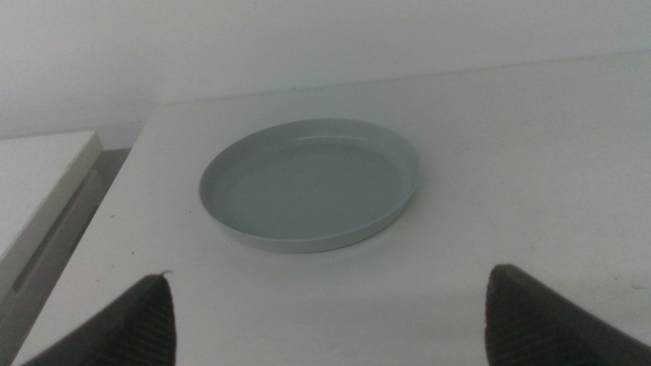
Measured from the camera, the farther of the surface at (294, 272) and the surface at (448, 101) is the surface at (448, 101).
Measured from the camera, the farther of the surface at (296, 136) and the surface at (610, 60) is the surface at (610, 60).
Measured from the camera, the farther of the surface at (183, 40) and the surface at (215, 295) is the surface at (183, 40).
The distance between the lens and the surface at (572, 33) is 585mm.
